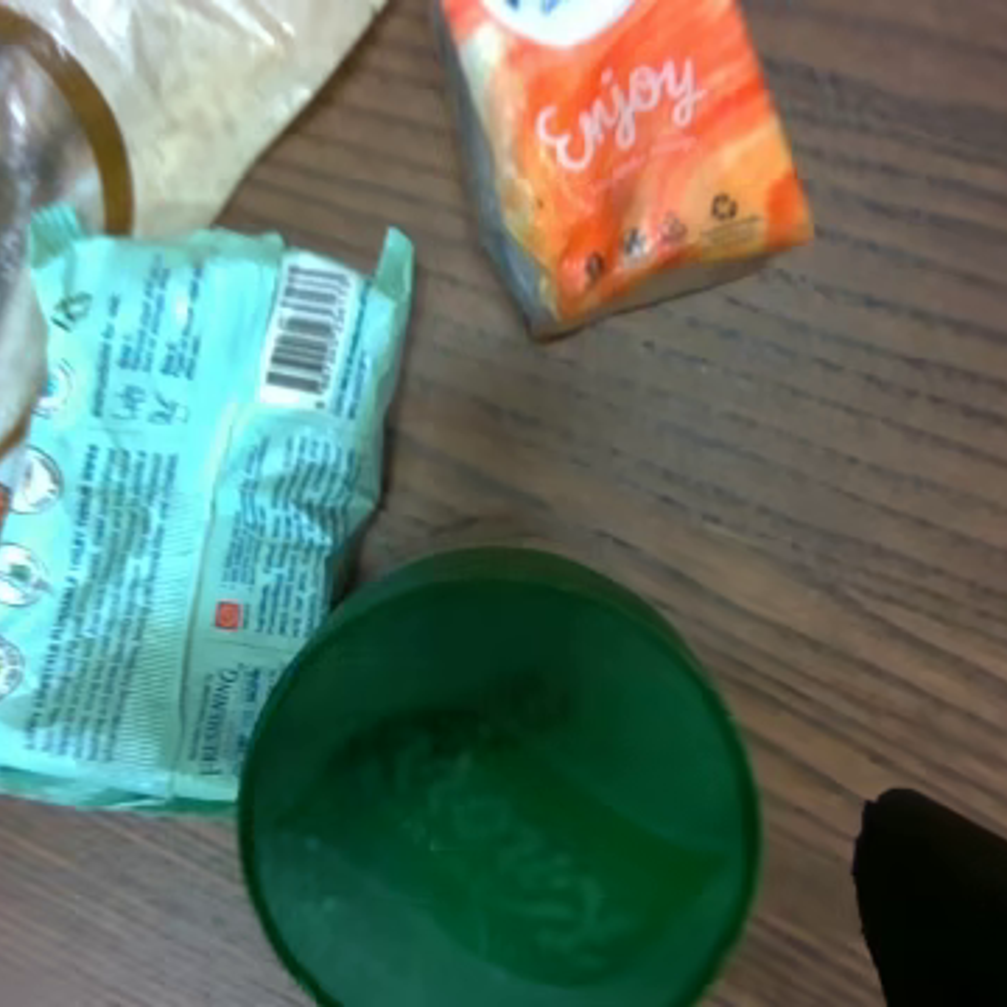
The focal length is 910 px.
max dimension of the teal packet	11.3 cm.
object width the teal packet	6.4 cm.
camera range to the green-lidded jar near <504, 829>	11.3 cm.
